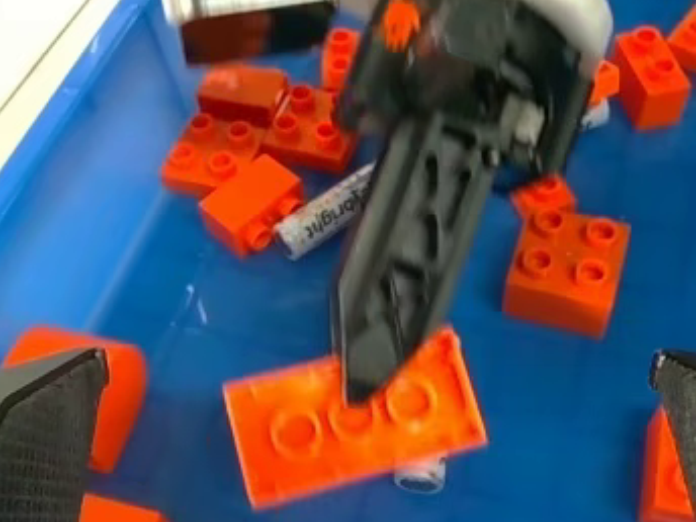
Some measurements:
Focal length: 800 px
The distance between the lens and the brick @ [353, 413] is 7.0 in.
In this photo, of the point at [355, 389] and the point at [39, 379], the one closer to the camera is the point at [39, 379].
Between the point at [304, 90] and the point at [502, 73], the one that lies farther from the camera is the point at [304, 90].
